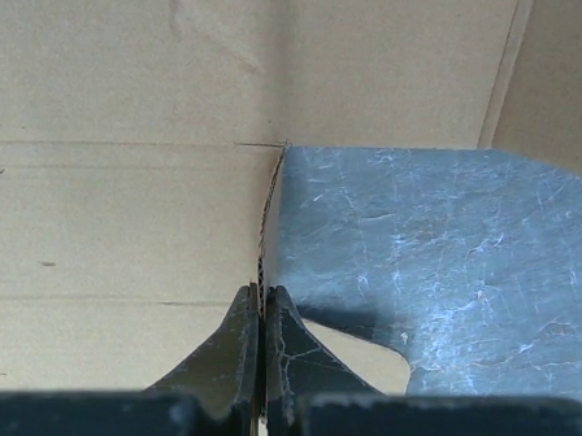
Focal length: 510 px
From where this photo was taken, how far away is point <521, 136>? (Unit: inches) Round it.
~6 inches
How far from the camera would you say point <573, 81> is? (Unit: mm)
~137 millimeters
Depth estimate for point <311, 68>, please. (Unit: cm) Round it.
~15 centimeters
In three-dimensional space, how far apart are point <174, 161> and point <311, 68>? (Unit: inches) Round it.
~2 inches
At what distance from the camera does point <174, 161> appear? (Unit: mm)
~154 millimeters
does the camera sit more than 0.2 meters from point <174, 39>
No
